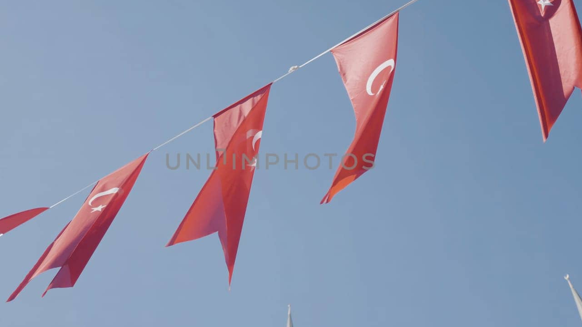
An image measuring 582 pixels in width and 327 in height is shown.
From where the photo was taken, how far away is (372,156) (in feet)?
29.5

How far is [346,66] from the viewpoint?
10.2 metres

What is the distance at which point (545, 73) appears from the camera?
8.96m

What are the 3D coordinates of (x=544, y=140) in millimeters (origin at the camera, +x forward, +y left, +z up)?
(8125, -3131, 287)

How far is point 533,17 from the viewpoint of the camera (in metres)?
9.46

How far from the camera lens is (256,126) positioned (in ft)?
34.7

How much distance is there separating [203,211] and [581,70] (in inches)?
228

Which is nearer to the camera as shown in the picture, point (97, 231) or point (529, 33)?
point (529, 33)

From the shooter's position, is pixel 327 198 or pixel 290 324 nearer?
pixel 327 198

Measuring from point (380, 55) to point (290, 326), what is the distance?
6209cm

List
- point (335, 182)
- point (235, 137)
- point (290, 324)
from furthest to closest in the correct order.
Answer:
point (290, 324) > point (235, 137) > point (335, 182)

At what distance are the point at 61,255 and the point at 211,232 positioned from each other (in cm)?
297

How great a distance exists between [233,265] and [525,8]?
570cm

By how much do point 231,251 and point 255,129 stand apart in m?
2.12

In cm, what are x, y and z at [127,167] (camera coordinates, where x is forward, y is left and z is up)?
(1187, 302, -8)

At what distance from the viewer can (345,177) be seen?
8711 millimetres

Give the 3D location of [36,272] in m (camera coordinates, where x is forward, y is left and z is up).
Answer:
(10.96, 4.36, -1.87)

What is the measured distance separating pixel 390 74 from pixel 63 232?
6.59m

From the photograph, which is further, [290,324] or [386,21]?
[290,324]

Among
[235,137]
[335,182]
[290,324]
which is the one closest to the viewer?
[335,182]

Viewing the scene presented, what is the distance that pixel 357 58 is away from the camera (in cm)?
1012

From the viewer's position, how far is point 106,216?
11.3 metres

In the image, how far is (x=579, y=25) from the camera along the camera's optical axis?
9.07 meters
